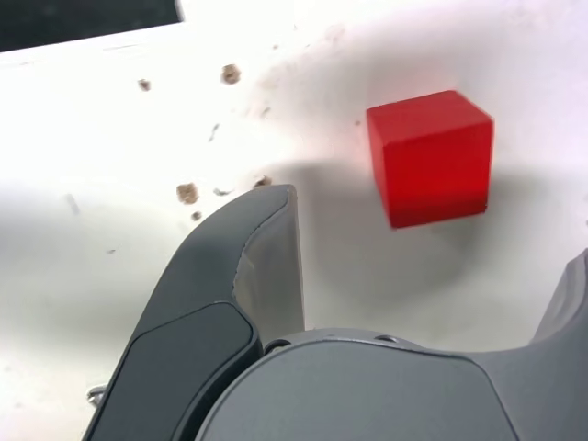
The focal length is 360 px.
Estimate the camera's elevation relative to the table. ~6 inches
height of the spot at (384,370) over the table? ~5 inches
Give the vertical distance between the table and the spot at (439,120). ~1 inch
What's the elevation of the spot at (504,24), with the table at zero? ~0 inches
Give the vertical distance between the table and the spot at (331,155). ~0 inches
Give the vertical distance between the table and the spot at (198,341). ~5 inches
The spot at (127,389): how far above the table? ~5 inches
